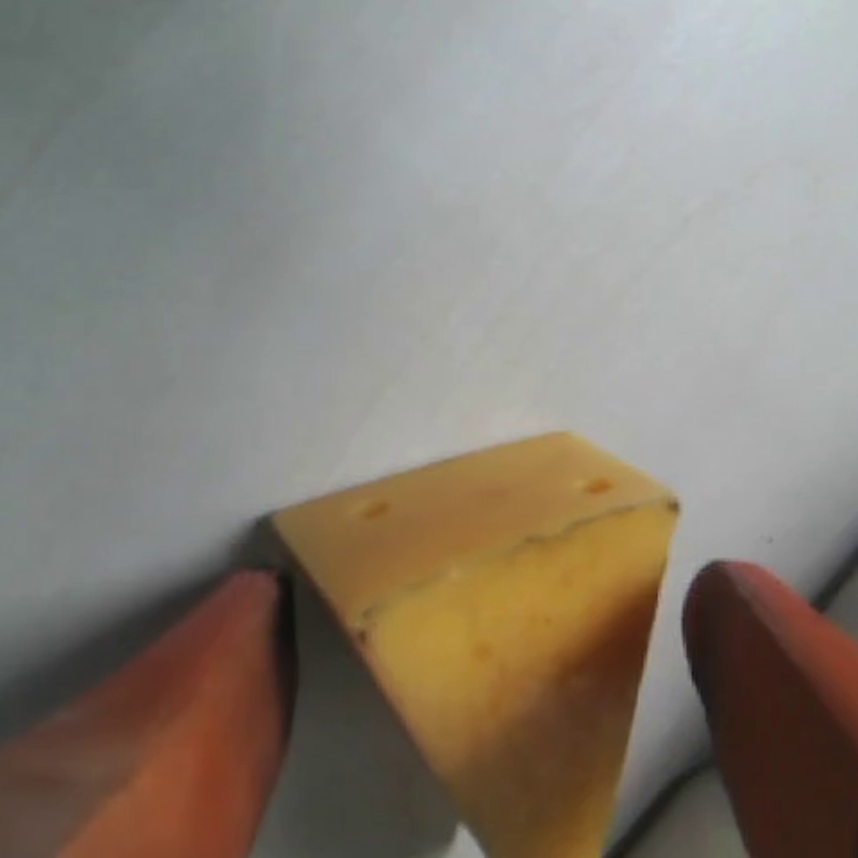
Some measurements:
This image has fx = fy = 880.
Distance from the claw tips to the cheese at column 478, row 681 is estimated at 1.3 centimetres.
